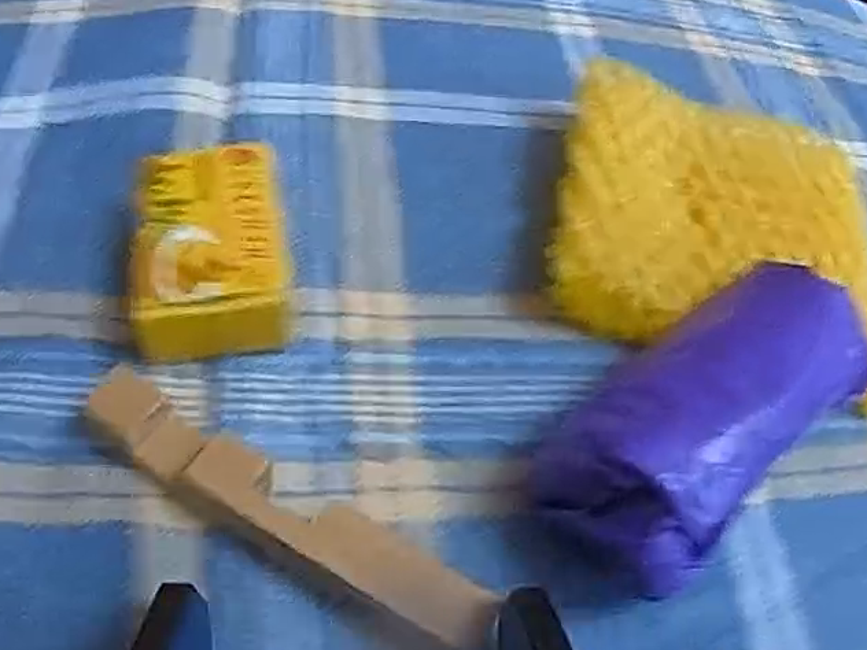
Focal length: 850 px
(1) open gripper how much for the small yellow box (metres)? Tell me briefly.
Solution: Looks like 0.028 m.
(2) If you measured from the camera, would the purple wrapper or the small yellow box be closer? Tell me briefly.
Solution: I'd say the purple wrapper.
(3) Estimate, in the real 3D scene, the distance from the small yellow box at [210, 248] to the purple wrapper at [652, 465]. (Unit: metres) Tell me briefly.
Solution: Estimated: 0.083 m.
